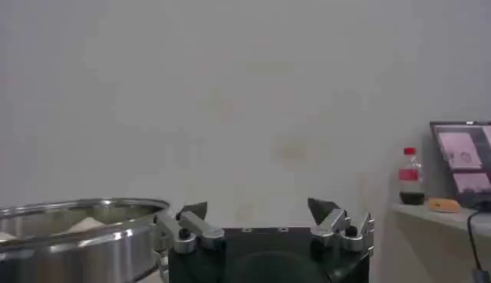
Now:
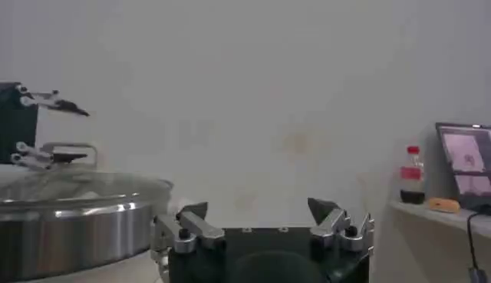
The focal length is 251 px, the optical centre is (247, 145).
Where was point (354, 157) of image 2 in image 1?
[351, 161]
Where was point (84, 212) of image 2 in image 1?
[79, 244]
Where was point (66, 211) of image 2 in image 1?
[61, 244]
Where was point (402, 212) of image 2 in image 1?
[402, 214]
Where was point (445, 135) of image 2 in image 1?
[440, 134]
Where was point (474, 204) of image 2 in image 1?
[474, 202]
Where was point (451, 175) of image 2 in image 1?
[449, 174]
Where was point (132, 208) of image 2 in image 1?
[129, 234]
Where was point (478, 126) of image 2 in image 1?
[472, 123]
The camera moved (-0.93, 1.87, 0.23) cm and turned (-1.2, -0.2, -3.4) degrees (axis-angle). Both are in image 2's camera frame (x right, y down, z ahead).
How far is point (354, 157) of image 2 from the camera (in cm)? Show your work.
Match in image 1: (351, 161)
Lens distortion: small
Without the rotation = (351, 161) rotated by (1.2, 0.2, 3.4) degrees = (351, 162)
Shift in y = 162 - 157 = 5 px, too small to triangulate
Depth by eye ≈ 81.6 cm
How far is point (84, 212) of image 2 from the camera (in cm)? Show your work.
Match in image 1: (79, 244)
Lens distortion: small
Without the rotation = (79, 244) rotated by (1.2, 0.2, 3.4) degrees = (76, 228)
Shift in y = 228 - 212 = 16 px
Pixels from centre = 228 - 145 = 83 px
Depth = (focal length * move down - pixels from centre * move ahead) / shift = (251 * 1.87 - 83 * 0.23) / 16 = (469.37 - 19.09) / 16 = 450.28 / 16 = 28.1 cm
